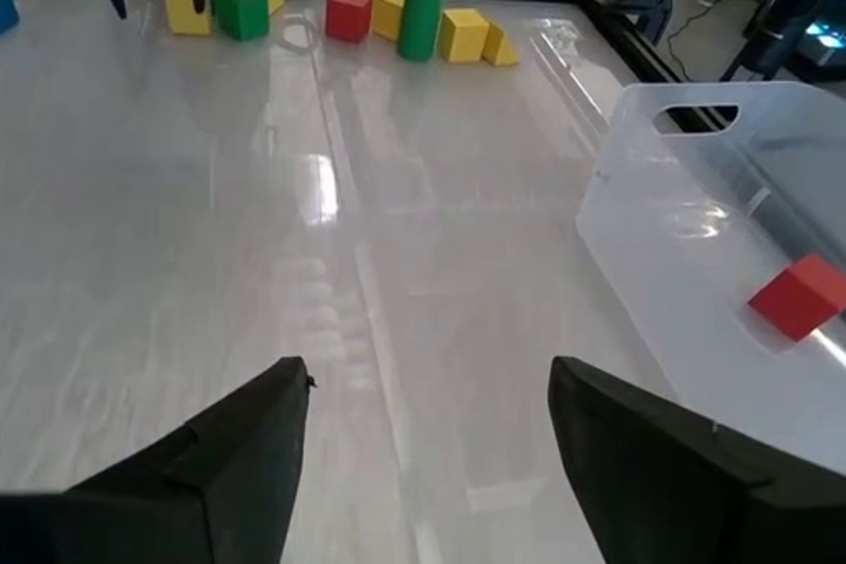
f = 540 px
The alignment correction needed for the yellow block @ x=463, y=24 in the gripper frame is 0.06 m right and 0.11 m up.
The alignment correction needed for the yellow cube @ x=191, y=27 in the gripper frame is 0.16 m left and 0.11 m up.
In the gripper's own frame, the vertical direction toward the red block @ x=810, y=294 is down.
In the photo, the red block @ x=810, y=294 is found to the right of the gripper.
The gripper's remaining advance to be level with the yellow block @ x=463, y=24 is 0.39 m.
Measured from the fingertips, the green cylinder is 0.40 m away.
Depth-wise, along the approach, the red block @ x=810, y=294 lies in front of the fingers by 0.16 m.
